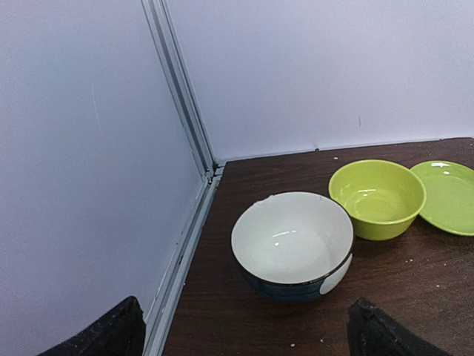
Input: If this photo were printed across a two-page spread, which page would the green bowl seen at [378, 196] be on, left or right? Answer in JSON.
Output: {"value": "right"}
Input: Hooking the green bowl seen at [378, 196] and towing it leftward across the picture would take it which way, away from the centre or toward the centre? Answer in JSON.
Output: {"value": "toward the centre"}
